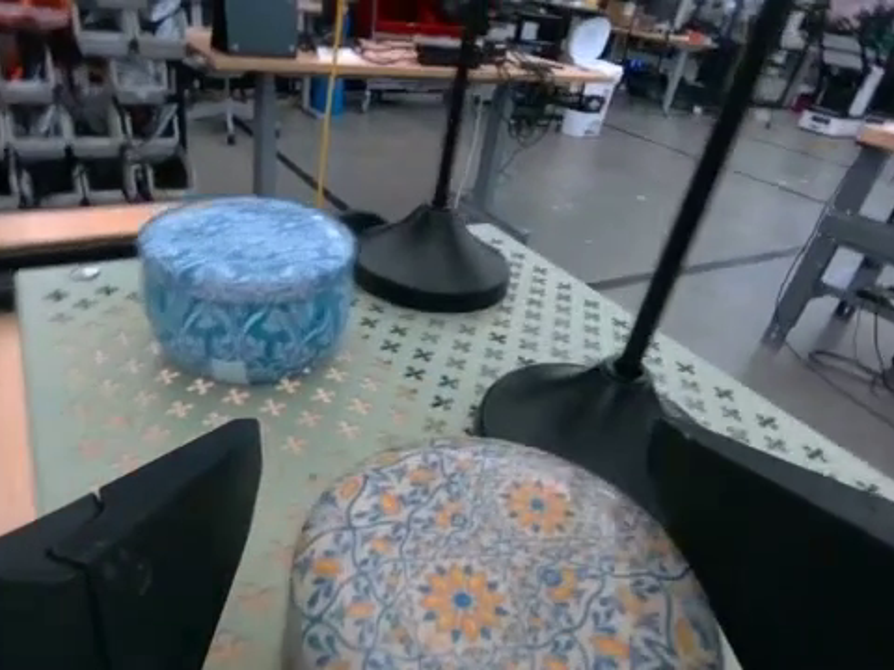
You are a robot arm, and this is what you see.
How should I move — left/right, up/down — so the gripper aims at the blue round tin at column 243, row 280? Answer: Left: 0.05 m / up: 0.02 m
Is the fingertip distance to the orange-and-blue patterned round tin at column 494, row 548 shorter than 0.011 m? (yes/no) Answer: No
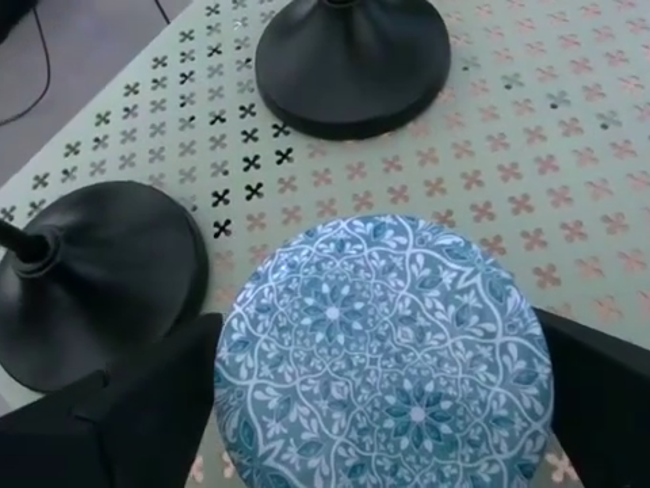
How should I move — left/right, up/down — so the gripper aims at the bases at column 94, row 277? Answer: Left: 0.07 m / up: 0.01 m
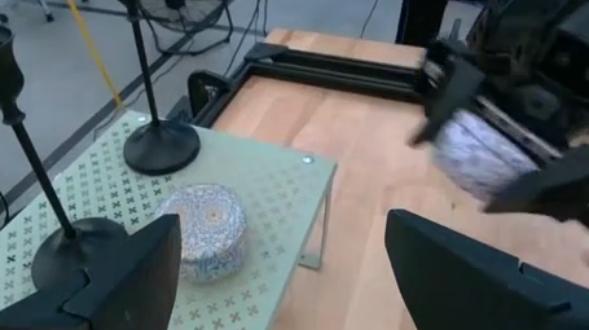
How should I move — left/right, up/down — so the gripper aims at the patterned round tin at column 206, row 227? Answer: Left: 0.03 m / down: 0.08 m
